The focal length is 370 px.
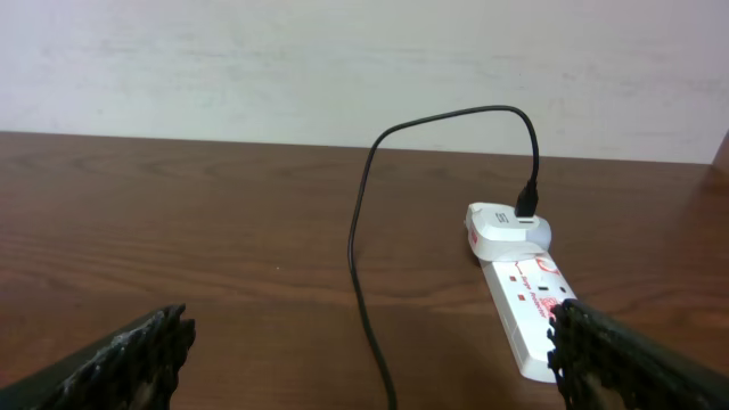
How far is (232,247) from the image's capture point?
0.390 metres

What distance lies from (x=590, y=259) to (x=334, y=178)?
323 millimetres

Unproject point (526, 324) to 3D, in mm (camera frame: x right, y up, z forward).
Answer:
(125, -91, 276)

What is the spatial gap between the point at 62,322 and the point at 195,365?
13.1 cm

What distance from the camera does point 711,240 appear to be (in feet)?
1.308

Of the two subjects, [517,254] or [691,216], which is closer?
[517,254]

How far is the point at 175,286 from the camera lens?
0.339 meters

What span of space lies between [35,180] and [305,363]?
1.672 ft

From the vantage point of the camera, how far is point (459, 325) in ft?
0.990

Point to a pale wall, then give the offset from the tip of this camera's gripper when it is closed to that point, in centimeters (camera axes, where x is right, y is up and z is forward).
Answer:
[343,57], offset (-2.6, 25.1, 45.4)

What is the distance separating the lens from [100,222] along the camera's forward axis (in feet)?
1.409

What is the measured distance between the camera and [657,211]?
449 millimetres

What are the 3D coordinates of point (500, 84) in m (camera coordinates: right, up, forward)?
(0.211, 0.179, 0.557)

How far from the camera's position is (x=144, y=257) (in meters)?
0.375

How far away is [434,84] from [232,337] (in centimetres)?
44.9

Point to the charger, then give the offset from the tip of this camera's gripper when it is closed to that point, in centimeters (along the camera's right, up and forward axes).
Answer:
(499,232), offset (12.1, 0.9, 22.7)

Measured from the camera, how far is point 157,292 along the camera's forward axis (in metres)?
0.334

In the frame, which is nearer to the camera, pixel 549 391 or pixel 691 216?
pixel 549 391

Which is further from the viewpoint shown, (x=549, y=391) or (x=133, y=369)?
(x=549, y=391)

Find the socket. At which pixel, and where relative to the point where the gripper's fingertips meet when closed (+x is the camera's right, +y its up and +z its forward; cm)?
(530, 308), offset (13.3, -4.8, 19.3)
